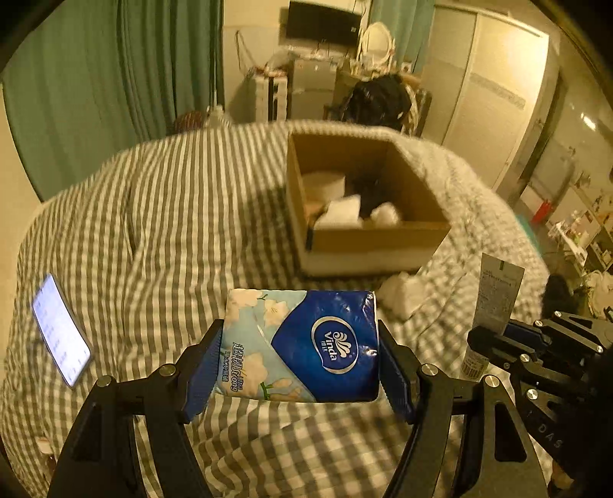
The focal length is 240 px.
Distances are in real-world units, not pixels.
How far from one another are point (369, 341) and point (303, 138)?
351 millimetres

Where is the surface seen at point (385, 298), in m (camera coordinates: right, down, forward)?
(0.112, 0.046, 0.282)

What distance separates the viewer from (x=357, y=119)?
1.278 meters

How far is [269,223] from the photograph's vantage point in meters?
0.370

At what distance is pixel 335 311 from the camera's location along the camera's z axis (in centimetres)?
10.2

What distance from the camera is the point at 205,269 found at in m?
0.321

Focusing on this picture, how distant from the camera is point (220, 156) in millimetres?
453

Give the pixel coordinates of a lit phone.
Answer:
(61, 331)

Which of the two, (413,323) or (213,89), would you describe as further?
(213,89)

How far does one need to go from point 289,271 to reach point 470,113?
2652 millimetres

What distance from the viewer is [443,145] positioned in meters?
2.074

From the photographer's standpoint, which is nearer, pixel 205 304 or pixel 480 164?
pixel 205 304

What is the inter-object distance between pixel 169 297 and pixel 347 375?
26.8 centimetres

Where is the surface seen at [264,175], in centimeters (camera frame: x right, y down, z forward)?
(-6.3, -17.0, 43.4)

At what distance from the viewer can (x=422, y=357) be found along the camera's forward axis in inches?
8.93

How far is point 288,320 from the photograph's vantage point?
10.2 cm

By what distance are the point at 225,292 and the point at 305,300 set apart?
0.207 metres

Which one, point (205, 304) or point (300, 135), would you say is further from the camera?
point (300, 135)
